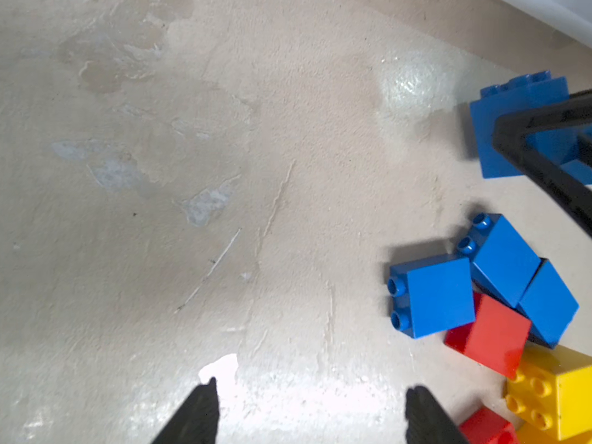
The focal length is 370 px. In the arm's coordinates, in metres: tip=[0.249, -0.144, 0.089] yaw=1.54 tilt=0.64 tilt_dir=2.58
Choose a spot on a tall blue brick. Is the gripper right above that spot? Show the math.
Tall blue brick: pixel (428, 285)
Where the gripper would land: (251, 333)
Offset right in the image ≈ 0.084 m
Offset up in the image ≈ 0.018 m
Image right, in the arm's axes = (cos(yaw), sin(yaw)) = (cos(1.54), sin(1.54)) = (0.031, 1.000)
Image up, in the arm's axes = (-sin(yaw), cos(yaw)) = (-1.000, 0.031)
Move = offset right * image right + offset up * image up = 0.084 * (0.031, 1.000) + 0.018 * (-1.000, 0.031) = (-0.015, 0.085) m
Target = tip + move = (0.249, -0.144) + (-0.015, 0.085) = (0.234, -0.059) m
Distance to move = sqrt((-0.015)^2 + 0.085^2) = 0.086 m
Lined up (within 0.02 m)? 0.086 >= 0.02, so no
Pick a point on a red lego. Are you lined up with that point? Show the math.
Red lego: pixel (491, 340)
Where the gripper would land: (251, 333)
Offset right in the image ≈ 0.124 m
Offset up in the image ≈ -0.012 m
Image right, in the arm's axes = (cos(yaw), sin(yaw)) = (cos(1.54), sin(1.54)) = (0.031, 1.000)
Image up, in the arm's axes = (-sin(yaw), cos(yaw)) = (-1.000, 0.031)
Move = offset right * image right + offset up * image up = 0.124 * (0.031, 1.000) + (-0.012) * (-1.000, 0.031) = (0.016, 0.124) m
Target = tip + move = (0.249, -0.144) + (0.016, 0.124) = (0.265, -0.020) m
Distance to move = sqrt(0.016^2 + 0.124^2) = 0.125 m
Lined up (within 0.02 m)? 0.125 >= 0.02, so no
